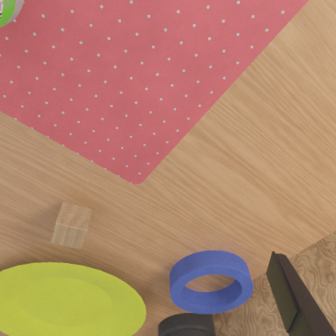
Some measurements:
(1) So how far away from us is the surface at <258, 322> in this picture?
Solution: Around 48.2 centimetres.
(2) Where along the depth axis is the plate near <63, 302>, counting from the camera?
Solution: Looks like 41.5 centimetres.
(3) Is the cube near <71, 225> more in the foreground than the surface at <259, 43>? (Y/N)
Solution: N
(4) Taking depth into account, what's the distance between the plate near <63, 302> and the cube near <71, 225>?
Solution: Around 18.9 centimetres, point to point.
